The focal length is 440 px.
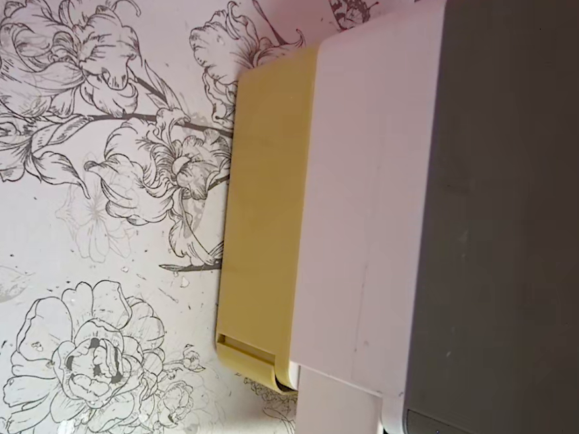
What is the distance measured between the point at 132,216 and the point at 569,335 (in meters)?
0.217

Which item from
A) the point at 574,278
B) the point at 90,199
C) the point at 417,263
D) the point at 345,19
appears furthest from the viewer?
the point at 345,19

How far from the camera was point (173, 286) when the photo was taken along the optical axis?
29.8 cm

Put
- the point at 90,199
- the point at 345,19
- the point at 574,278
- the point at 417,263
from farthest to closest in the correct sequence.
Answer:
the point at 345,19, the point at 90,199, the point at 417,263, the point at 574,278

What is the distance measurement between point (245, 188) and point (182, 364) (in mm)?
125

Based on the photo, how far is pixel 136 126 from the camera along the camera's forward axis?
0.278 meters

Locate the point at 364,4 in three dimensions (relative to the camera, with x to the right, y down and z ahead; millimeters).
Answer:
(56, -169, 430)

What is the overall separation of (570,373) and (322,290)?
0.107 metres

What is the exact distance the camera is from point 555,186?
194 millimetres

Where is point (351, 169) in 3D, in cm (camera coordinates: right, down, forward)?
(2.8, -2.3, 25.7)

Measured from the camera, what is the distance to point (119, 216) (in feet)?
0.884

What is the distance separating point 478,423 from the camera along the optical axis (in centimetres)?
20.0

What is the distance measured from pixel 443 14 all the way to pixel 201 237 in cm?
17.9

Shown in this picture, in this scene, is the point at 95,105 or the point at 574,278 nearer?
the point at 574,278

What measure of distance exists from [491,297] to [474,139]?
0.060 m

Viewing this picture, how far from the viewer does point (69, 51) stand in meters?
0.246

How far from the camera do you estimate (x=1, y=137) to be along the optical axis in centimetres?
21.8

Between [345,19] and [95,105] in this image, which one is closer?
[95,105]

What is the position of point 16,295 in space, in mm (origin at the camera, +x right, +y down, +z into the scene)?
(-155, 42, 223)

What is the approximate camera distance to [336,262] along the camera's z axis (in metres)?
0.255

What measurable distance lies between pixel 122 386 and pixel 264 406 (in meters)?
0.130

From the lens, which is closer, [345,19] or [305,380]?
[305,380]

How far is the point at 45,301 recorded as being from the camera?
0.771 feet
